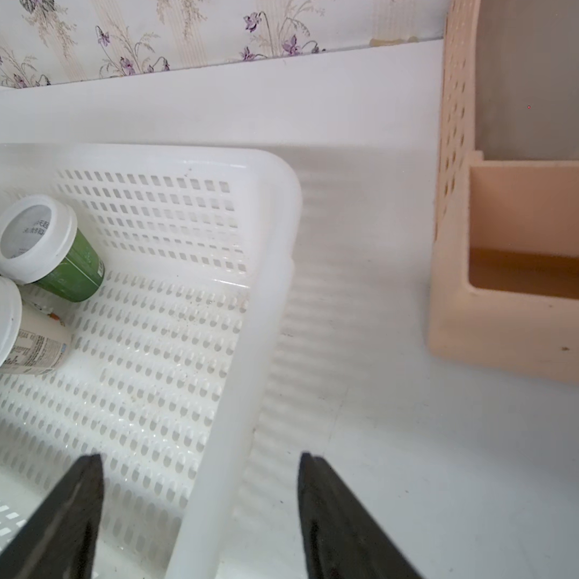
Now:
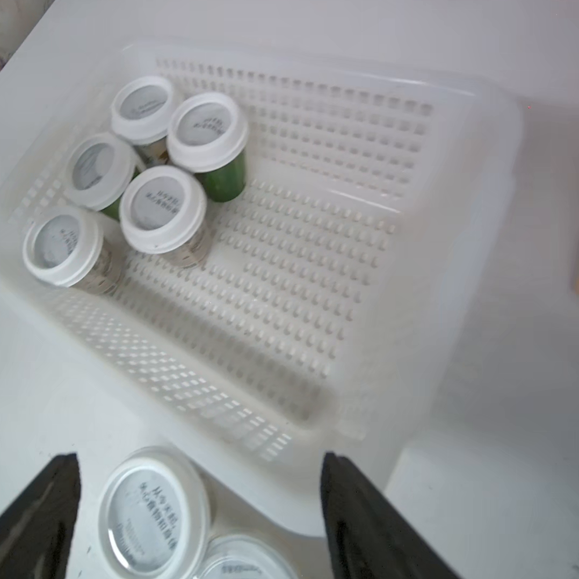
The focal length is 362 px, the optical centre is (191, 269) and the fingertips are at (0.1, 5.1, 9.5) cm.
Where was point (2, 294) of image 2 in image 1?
out of view
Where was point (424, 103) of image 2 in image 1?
[219, 181]
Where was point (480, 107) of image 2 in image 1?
[265, 178]
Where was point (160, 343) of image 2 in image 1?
[6, 492]
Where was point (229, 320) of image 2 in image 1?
[84, 445]
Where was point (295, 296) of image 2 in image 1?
[152, 403]
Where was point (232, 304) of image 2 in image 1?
[88, 423]
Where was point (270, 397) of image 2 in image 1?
[127, 541]
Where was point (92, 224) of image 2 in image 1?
out of view
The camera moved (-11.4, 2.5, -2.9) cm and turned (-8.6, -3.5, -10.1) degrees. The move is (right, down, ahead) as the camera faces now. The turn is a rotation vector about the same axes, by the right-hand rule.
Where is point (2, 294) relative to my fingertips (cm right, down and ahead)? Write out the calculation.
Match in image 1: out of view, so can't triangulate
Depth ≈ 27.8 cm
Right of the camera = (x - centre x) × depth / focal length = (2 - 191) × 27.8 / 362 = -14.5 cm
Down from the camera = (y - centre y) × depth / focal length = (294 - 269) × 27.8 / 362 = 1.9 cm
From the fingertips = (right, down, depth) - fingertips = (-14.5, 1.9, 27.8) - (0.1, 5.1, 9.5) = (-14.6, -3.2, 18.3) cm
Would the fingertips close on that exact spot? no
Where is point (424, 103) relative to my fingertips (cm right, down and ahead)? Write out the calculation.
Match in image 1: (219, 181)
Lens distortion: small
Without the rotation = (219, 181) rotated by (8.6, 3.5, 10.1) degrees = (264, 129)
Disparity in x = 264 - 424 = -160 px
Pixels from centre = 264 - 191 = 73 px
Depth = (focal length × move right - pixels from centre × move ahead) / disparity = (362 × (-11.4) - 73 × (-2.9)) / (-160) = (-4126.8 - (-211.7)) / (-160) = -3915.1 / (-160) = 24.5 cm
Right of the camera ≈ 15.8 cm
Down from the camera ≈ -10.5 cm
From the fingertips = (right, down, depth) - fingertips = (15.8, -10.5, 24.5) - (0.1, 5.1, 9.5) = (15.7, -15.6, 15.0) cm
Would the fingertips close on that exact spot? no
